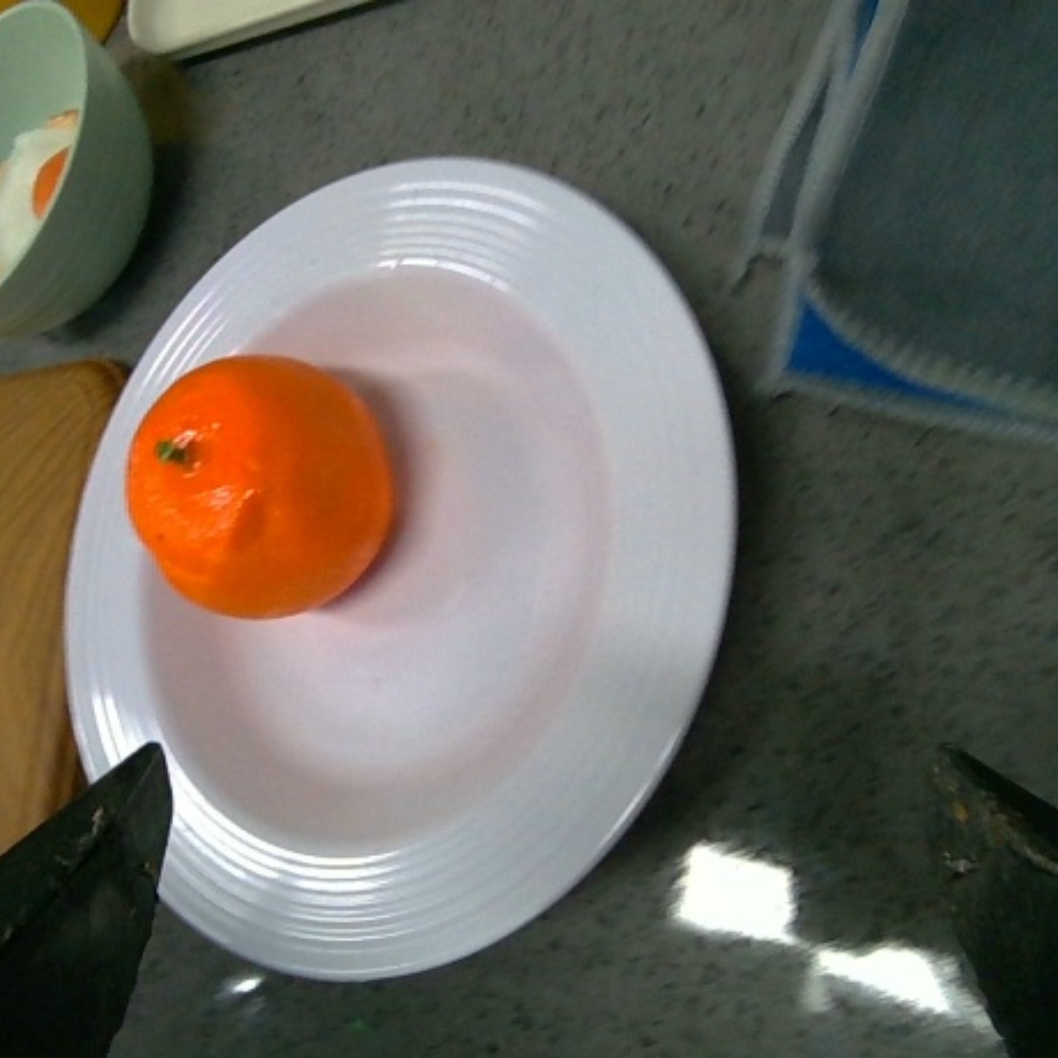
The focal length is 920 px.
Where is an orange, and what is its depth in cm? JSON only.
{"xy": [261, 486], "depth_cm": 23.0}
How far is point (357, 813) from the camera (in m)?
0.236
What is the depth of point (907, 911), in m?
0.186
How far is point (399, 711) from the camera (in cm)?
25.2
